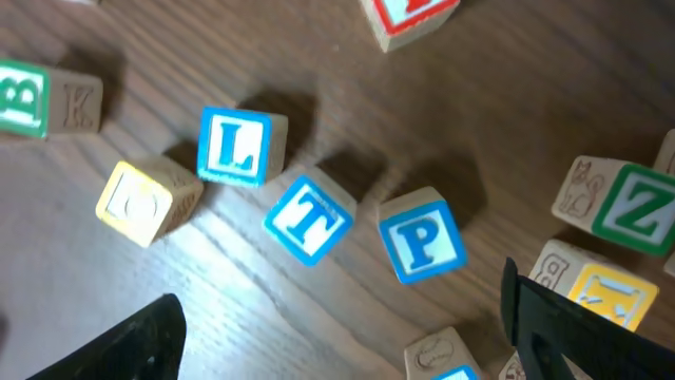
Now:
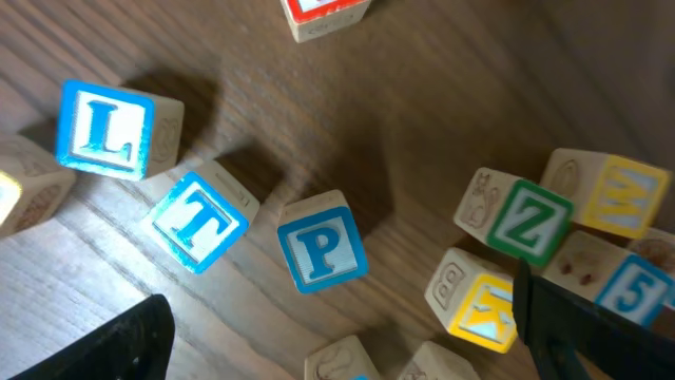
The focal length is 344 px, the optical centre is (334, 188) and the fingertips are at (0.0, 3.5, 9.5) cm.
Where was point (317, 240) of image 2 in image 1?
[416, 233]
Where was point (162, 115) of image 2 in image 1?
[275, 129]
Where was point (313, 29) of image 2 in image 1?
[402, 38]
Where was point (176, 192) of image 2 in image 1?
[290, 194]
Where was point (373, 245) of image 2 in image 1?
[468, 238]
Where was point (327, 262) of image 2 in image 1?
[426, 253]
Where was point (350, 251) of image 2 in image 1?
[449, 243]
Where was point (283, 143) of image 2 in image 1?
[376, 146]
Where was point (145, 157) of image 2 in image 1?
[264, 167]
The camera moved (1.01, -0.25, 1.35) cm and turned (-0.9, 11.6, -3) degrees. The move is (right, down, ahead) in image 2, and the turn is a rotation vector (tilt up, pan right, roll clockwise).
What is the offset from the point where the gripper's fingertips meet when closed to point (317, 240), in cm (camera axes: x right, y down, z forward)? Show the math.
In image 1: (416, 233)
Lens distortion: small
With the camera's turn undone = (416, 233) rotated by (0.9, -11.6, 3) degrees = (343, 229)
Disparity in x = 343 - 317 = 26 px
Pixels from centre = 343 - 334 = 9 px
Depth = (focal length · move right - pixels from centre · move ahead) / disparity = (344 · 1.01 - 9 · 1.35) / 26 = (347.44 - 12.15) / 26 = 335.29 / 26 = 12.9 cm
Right of the camera = (x - centre x) · depth / focal length = (317 - 334) · 12.9 / 344 = -0.6 cm
Down from the camera = (y - centre y) · depth / focal length = (240 - 188) · 12.9 / 344 = 2.0 cm
From the fingertips = (right, down, depth) - fingertips = (-0.6, 2.0, 12.9) - (0.0, 3.5, 9.5) = (-0.6, -1.5, 3.4) cm
Would closing now pinch that exact spot? no
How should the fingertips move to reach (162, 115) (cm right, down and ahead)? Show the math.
In image 1: (275, 129)
Lens distortion: small
With the camera's turn undone = (275, 129) rotated by (0.9, -11.6, 3) degrees = (203, 115)
Disparity in x = 203 - 162 = 41 px
Pixels from centre = 203 - 334 = -131 px
Depth = (focal length · move right - pixels from centre · move ahead) / disparity = (344 · 1.01 - (-131) · 1.35) / 41 = (347.44 - (-176.85)) / 41 = 524.29 / 41 = 12.8 cm
Right of the camera = (x - centre x) · depth / focal length = (162 - 334) · 12.8 / 344 = -6.4 cm
Down from the camera = (y - centre y) · depth / focal length = (115 - 188) · 12.8 / 344 = -2.7 cm
From the fingertips = (right, down, depth) - fingertips = (-6.4, -2.7, 12.8) - (0.0, 3.5, 9.5) = (-6.4, -6.2, 3.3) cm
Would closing now pinch that exact spot? no
